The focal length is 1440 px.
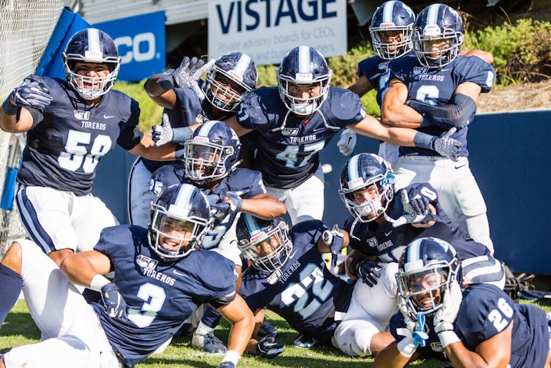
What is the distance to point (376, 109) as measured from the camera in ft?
62.2

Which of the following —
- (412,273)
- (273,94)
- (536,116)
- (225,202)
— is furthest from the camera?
(536,116)

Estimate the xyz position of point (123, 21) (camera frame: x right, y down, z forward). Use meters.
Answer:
(-3.06, -3.28, 29.11)

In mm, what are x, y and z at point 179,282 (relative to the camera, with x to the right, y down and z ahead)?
(-492, 506, 7391)

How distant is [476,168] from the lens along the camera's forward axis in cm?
1403

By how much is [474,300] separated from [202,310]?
410 centimetres

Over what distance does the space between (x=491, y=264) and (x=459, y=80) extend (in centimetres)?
198

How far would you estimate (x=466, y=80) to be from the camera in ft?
34.1

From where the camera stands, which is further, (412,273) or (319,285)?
(319,285)

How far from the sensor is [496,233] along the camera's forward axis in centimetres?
1364

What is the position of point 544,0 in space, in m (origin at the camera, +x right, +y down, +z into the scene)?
(3.55, -2.42, 19.05)

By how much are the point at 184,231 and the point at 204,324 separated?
2.26 m

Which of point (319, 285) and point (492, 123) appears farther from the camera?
point (492, 123)

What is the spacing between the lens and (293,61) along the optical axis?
941 centimetres

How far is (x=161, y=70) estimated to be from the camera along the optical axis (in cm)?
2753

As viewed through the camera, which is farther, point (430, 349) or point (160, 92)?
point (160, 92)

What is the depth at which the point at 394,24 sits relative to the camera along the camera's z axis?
34.4 ft

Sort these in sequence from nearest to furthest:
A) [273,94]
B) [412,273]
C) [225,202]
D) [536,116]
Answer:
1. [412,273]
2. [225,202]
3. [273,94]
4. [536,116]

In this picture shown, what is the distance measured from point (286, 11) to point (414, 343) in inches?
685

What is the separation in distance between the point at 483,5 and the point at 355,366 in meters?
13.2

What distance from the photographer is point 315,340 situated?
9547mm

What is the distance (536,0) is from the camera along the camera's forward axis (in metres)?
19.2

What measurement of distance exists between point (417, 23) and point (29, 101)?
10.8ft
